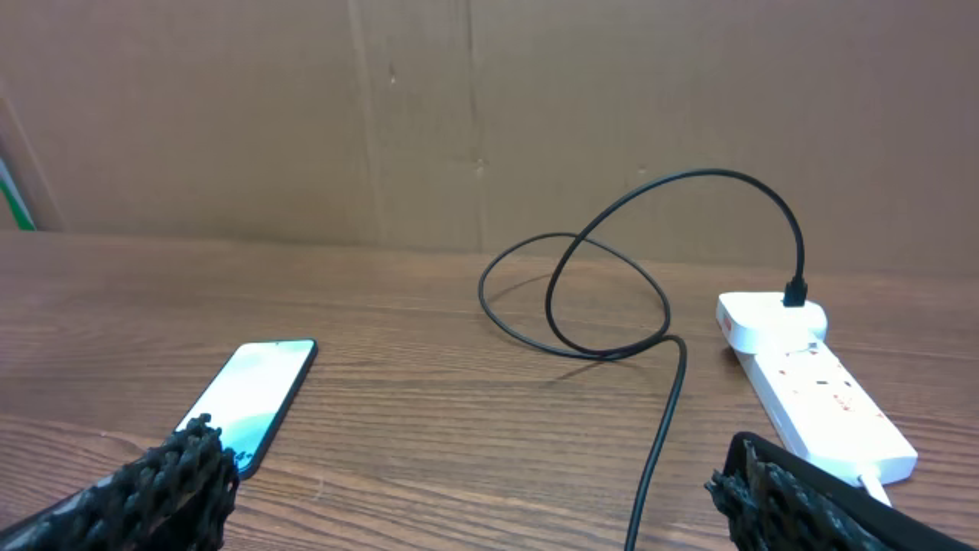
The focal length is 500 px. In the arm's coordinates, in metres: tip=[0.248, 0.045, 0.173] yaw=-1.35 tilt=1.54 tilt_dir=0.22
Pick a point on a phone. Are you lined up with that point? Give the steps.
Phone: at (250, 392)
Going straight down, the gripper lands: below the image
Gap right in the image: about -0.198 m
Gap up in the image: about 0.244 m
Image right, in the arm's axes = (cos(yaw), sin(yaw)) = (cos(-1.35), sin(-1.35)) = (0.219, -0.976)
Image up, in the arm's axes = (-sin(yaw), cos(yaw)) = (0.976, 0.219)
Move = gap right * image right + gap up * image up = -0.198 * (0.219, -0.976) + 0.244 * (0.976, 0.219) = (0.195, 0.247) m
New position = tip + move = (0.248, 0.045) + (0.195, 0.247) = (0.443, 0.292) m
Distance to move = sqrt(0.195^2 + 0.247^2) = 0.315 m
Lined up (within 0.02 m)? 0.315 >= 0.02, so no
